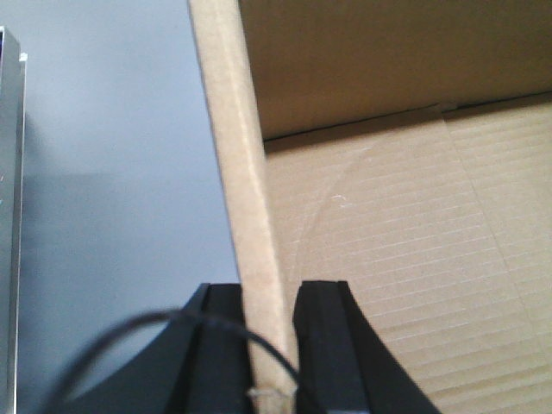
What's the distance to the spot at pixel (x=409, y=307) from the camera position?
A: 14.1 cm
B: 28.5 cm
B

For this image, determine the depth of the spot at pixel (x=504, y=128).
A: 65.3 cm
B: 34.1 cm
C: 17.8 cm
B

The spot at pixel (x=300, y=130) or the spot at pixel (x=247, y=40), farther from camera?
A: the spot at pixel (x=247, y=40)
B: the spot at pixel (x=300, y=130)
B

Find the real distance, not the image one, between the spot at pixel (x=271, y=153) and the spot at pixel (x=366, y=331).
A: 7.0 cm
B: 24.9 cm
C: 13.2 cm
B

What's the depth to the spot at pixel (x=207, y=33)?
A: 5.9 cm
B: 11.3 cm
B

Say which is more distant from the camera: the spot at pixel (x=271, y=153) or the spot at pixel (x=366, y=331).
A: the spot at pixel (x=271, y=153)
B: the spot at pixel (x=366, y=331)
A

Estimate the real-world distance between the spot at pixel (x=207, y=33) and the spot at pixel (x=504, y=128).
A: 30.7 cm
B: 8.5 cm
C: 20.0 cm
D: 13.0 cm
A

